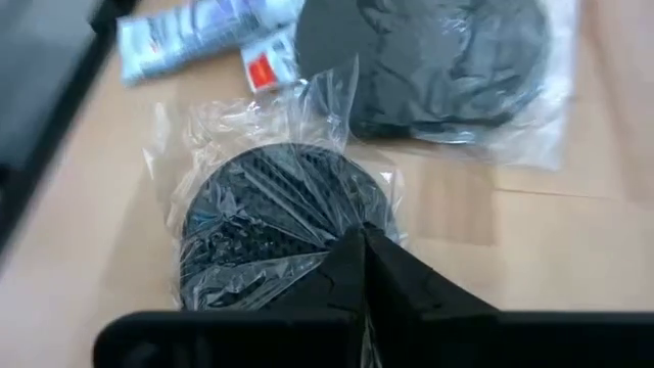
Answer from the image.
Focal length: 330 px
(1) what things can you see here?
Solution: two round black items in clear plastic bags, a pale blue and white tube, a wooden surface and a black gripper.
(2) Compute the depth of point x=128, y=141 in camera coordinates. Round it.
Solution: 13 centimetres.
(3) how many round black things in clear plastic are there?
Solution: there are two
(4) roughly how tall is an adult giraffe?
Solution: an adult giraffe is usually around 4.5 to 5.5 metres tall.
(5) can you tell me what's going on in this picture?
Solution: a black gripper is over a wooden surface where round dark items wrapped in clear plastic lie near a tube.
